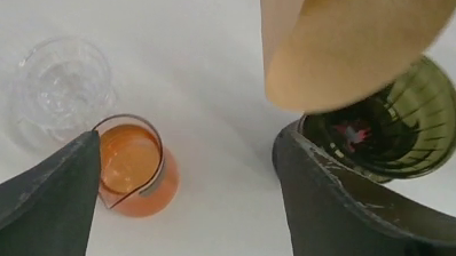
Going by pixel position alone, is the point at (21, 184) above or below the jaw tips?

below

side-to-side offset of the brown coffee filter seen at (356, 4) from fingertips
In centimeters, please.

right by 7

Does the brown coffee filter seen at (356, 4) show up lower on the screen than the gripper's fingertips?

no

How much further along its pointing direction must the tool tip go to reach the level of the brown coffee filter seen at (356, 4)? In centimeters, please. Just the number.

7

